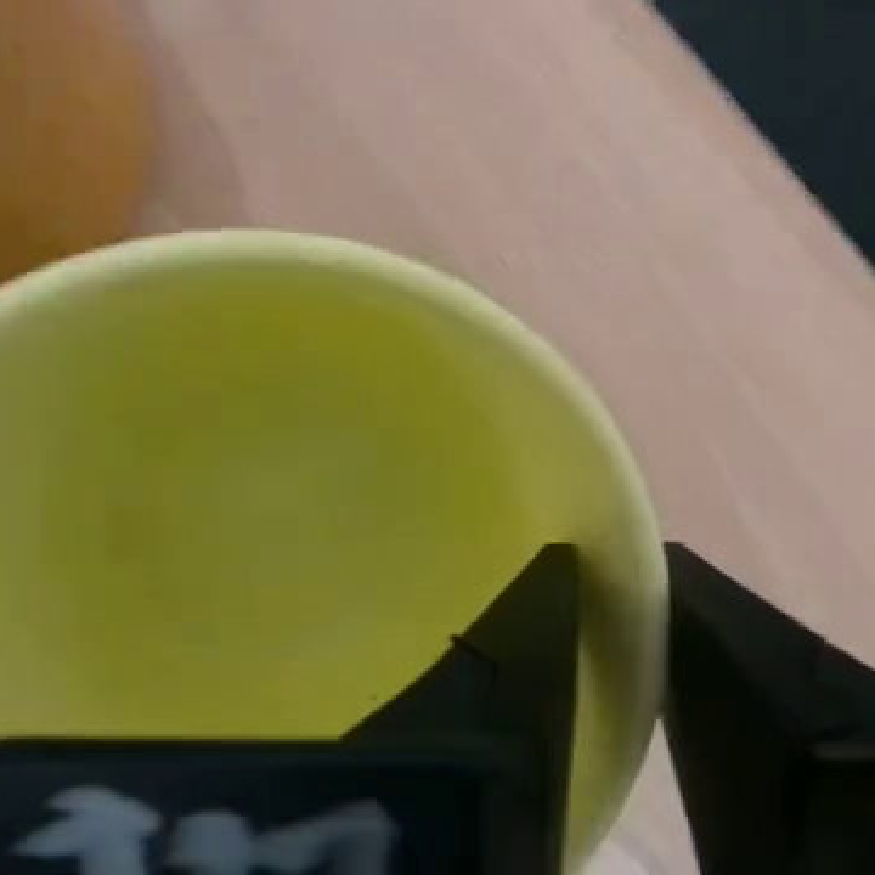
[request] Would moving the gripper 0.8 cm in its pointing direction leave it still before the yellow mug at (156, 511)? Answer yes or no.
[reply] yes
[request] Where does the yellow mug at (156, 511) sit, left or right, with respect to the gripper?
[reply] To line up with the yellow mug at (156, 511), the gripper must shift left.
